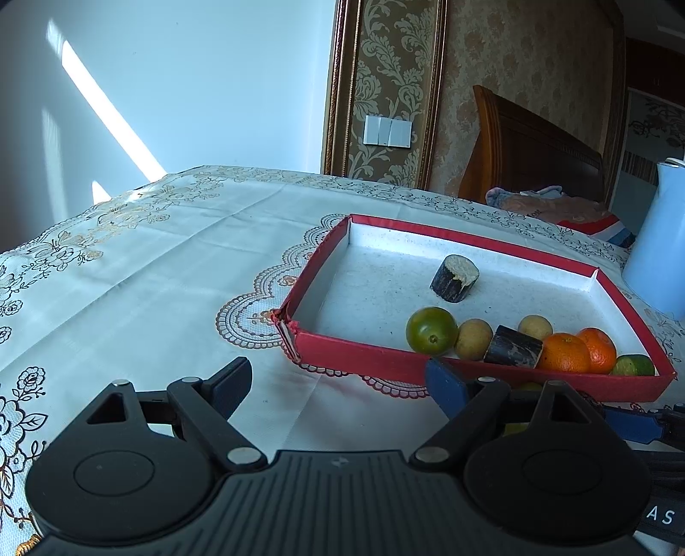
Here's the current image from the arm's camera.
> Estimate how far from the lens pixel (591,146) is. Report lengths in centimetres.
171.8 centimetres
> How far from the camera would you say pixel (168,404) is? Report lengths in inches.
3.3 inches
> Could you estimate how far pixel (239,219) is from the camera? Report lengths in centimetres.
39.7 centimetres
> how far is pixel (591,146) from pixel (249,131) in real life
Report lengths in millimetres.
2454 millimetres
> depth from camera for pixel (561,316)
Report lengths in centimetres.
26.1 centimetres
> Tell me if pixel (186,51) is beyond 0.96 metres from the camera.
no
